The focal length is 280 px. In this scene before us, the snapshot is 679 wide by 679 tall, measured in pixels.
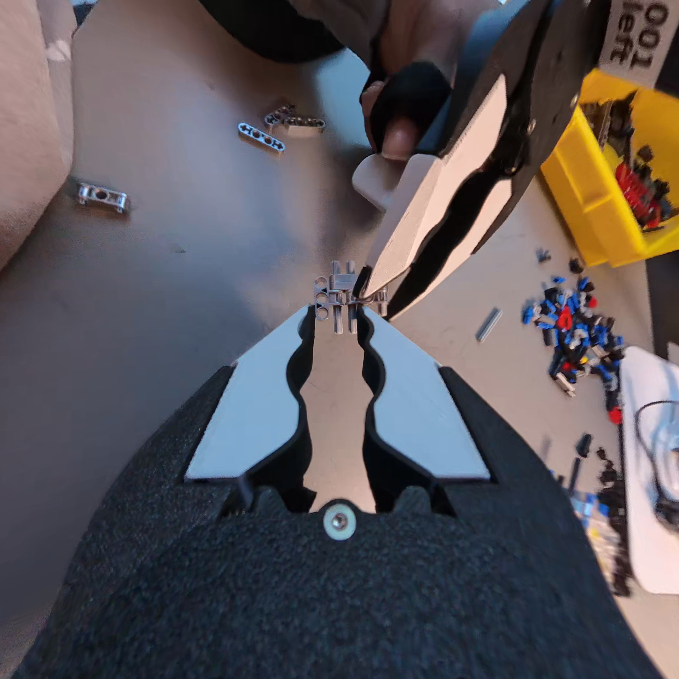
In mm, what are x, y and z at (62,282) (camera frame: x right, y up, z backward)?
(-137, 28, -140)

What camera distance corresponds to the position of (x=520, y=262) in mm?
273

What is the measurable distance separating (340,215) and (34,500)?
22.4 cm

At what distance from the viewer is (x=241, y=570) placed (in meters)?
0.046

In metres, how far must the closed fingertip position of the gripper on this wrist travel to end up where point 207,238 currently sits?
0.093

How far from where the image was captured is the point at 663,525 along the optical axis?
0.266m

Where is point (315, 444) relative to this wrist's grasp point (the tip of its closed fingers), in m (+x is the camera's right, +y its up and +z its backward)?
(-0.014, -0.078, -0.019)

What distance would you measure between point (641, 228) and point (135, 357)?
1.746 feet

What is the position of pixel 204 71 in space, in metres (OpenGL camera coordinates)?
(-0.090, 0.179, -0.190)

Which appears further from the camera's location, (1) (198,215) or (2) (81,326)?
(1) (198,215)

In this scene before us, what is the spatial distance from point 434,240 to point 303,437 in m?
0.133

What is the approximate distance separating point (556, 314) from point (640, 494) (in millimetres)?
186

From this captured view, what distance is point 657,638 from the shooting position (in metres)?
0.248

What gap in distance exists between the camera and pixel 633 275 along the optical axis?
346mm

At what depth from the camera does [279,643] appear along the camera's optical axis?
0.128 feet

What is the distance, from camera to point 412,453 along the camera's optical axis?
0.068m

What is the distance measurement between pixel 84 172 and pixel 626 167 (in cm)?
55.7

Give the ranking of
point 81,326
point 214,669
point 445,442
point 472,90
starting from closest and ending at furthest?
point 214,669 < point 445,442 < point 472,90 < point 81,326

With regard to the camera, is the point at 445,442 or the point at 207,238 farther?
the point at 207,238

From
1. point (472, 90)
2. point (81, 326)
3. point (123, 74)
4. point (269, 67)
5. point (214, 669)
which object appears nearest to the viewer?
point (214, 669)

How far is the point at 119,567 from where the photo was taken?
0.049 m

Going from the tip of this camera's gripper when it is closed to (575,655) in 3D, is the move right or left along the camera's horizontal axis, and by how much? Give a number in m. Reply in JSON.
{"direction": "right", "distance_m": 0.032}

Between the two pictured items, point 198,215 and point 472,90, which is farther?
point 198,215

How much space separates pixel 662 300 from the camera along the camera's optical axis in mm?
361

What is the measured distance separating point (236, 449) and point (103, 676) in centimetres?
3.7

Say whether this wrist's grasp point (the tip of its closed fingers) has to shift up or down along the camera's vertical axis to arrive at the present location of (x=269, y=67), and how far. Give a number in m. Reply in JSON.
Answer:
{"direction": "up", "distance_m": 0.186}

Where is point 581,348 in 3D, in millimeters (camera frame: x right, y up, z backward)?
(228, -8, -269)
